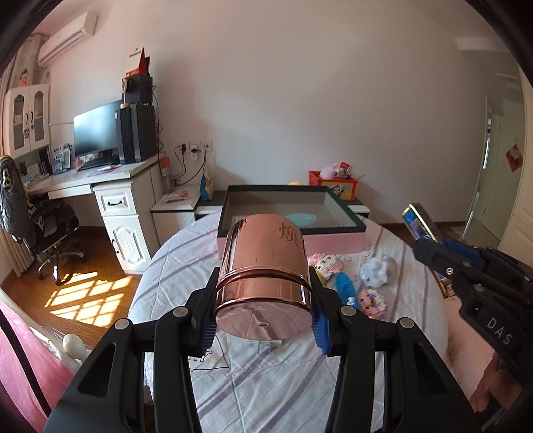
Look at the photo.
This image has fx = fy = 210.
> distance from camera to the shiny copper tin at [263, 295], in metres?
I'd say 0.069 m.
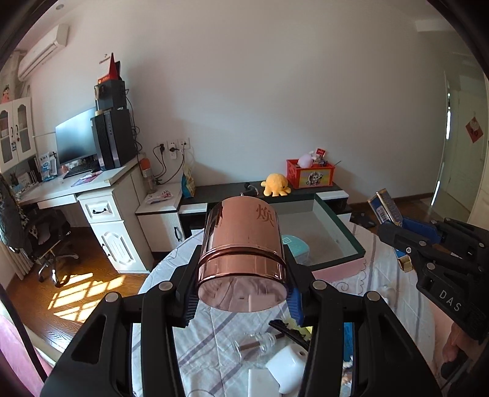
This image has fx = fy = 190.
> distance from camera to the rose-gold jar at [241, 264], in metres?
I'd say 0.071 m.
